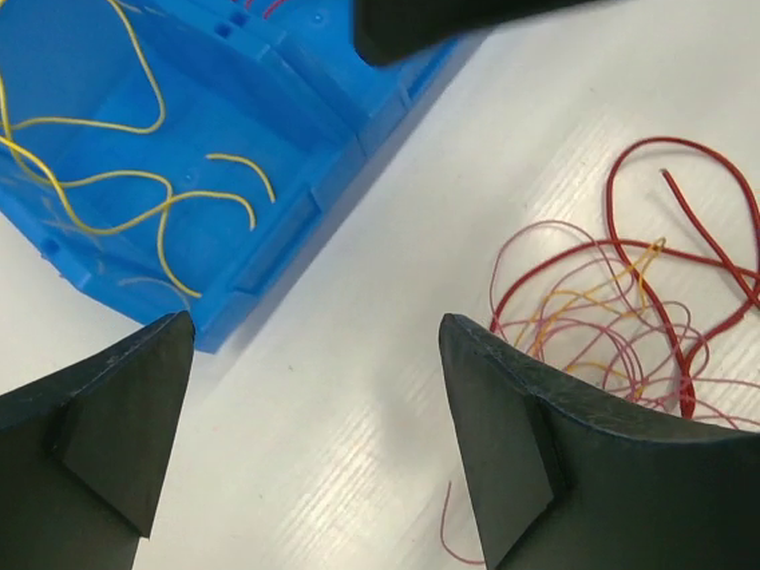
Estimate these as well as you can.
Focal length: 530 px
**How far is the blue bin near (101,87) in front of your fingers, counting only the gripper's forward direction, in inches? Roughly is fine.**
11 inches

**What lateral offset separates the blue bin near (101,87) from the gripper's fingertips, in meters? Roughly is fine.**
Left: 0.18 meters

